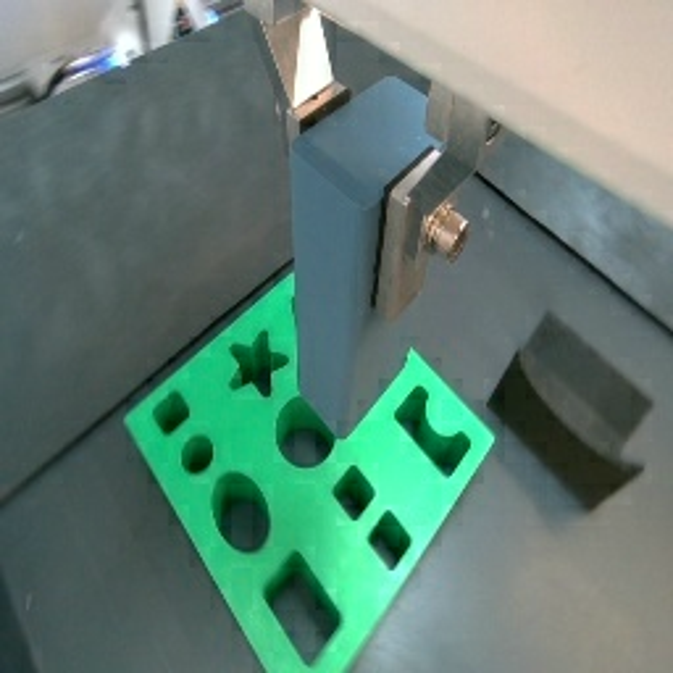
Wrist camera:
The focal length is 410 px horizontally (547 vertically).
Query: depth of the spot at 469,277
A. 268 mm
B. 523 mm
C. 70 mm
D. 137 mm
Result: B
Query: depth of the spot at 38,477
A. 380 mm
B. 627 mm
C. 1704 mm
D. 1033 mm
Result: A
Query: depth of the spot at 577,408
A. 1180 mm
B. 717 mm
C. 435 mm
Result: C
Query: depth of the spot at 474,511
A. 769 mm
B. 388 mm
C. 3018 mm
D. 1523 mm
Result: B
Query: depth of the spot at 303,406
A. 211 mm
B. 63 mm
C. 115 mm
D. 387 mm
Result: D
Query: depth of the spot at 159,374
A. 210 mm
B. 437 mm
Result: B
